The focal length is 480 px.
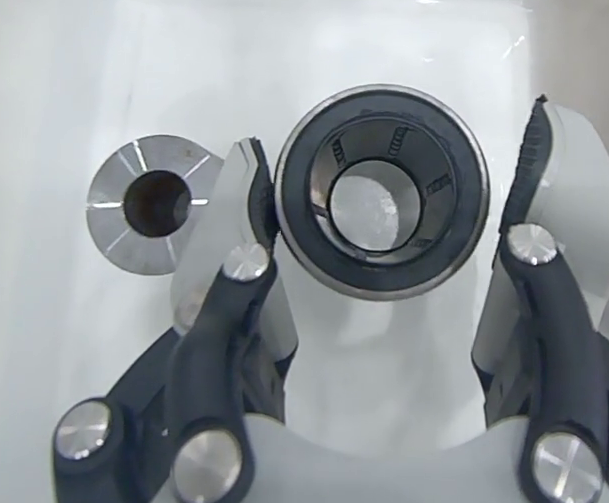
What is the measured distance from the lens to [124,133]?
0.641 feet

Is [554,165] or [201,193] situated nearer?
[554,165]

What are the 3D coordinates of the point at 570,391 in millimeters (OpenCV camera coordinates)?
(36, 20, 66)

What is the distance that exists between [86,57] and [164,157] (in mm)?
86

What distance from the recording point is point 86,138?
19.6 cm

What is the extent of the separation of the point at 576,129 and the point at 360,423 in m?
0.133

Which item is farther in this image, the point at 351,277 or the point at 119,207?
the point at 119,207

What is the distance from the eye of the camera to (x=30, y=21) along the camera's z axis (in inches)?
6.87

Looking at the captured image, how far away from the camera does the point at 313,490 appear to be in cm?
6.4

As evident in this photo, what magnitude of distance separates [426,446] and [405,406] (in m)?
0.016

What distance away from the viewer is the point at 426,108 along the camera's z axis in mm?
105

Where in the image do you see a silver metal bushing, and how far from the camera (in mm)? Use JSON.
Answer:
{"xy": [152, 213], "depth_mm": 146}

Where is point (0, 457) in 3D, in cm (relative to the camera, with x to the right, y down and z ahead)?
(-10.4, 6.9, 20.0)

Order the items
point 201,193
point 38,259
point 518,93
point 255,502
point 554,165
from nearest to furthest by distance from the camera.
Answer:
point 255,502, point 554,165, point 201,193, point 518,93, point 38,259

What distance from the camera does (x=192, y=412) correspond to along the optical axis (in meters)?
0.075

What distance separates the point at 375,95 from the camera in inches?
4.19

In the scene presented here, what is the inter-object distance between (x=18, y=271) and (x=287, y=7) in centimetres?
13.7

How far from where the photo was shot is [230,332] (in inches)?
3.32

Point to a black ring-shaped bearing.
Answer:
(381,200)
